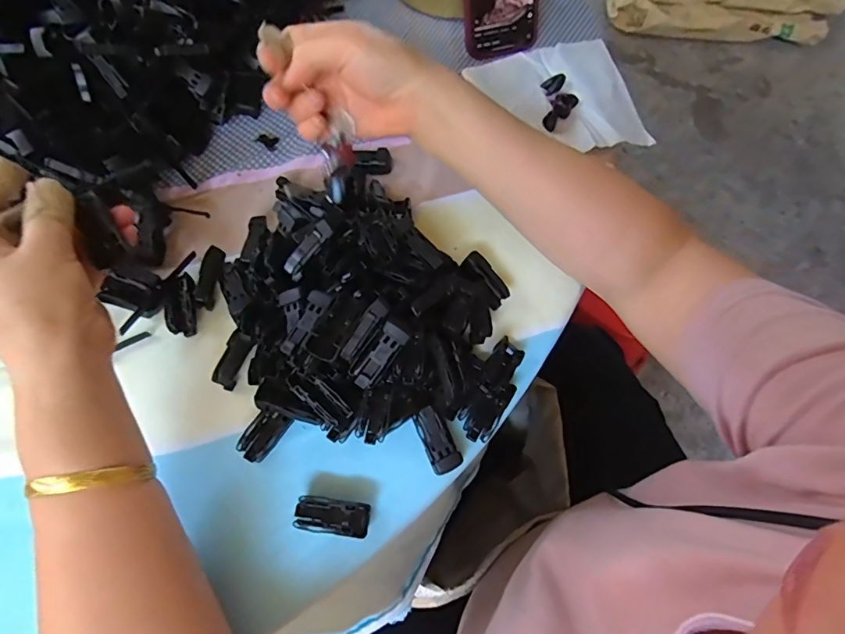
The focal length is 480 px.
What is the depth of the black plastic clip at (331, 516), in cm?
30.5
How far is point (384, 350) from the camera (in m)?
0.30
